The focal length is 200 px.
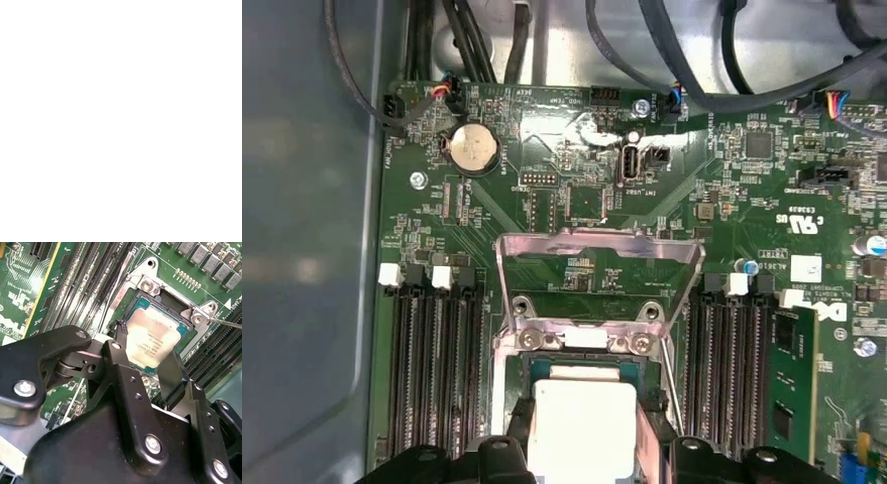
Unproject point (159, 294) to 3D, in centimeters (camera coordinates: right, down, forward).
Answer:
(2.8, -5.1, 14.5)

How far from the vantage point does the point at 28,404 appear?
0.06m

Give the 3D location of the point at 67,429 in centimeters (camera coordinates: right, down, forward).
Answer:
(-1.7, 2.1, 6.4)

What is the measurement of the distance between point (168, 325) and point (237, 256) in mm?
65

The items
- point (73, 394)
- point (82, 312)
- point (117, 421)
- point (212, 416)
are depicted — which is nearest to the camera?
point (117, 421)

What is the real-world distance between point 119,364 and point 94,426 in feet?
0.11

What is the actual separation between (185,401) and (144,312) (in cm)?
7.1

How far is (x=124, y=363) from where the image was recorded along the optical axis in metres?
0.10

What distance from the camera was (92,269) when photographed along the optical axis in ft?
0.45

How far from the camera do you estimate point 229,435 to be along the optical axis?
0.339ft

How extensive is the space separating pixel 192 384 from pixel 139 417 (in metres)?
0.06

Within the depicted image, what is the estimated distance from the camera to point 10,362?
7.1cm

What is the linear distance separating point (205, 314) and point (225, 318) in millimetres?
20

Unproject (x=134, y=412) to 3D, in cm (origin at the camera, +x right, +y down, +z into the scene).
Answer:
(0.5, 1.8, 7.2)

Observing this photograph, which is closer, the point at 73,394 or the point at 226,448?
the point at 226,448

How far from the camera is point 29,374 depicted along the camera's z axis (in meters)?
0.07

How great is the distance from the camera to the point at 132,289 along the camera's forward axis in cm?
14.5

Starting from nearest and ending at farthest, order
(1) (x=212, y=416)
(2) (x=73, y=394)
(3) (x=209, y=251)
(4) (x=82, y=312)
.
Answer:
(1) (x=212, y=416), (3) (x=209, y=251), (4) (x=82, y=312), (2) (x=73, y=394)

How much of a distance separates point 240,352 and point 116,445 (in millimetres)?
149

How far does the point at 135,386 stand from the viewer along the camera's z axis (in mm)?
86

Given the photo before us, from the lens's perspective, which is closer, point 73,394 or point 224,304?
point 224,304

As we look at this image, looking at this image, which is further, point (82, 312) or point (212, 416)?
point (82, 312)

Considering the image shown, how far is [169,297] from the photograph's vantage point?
146 mm
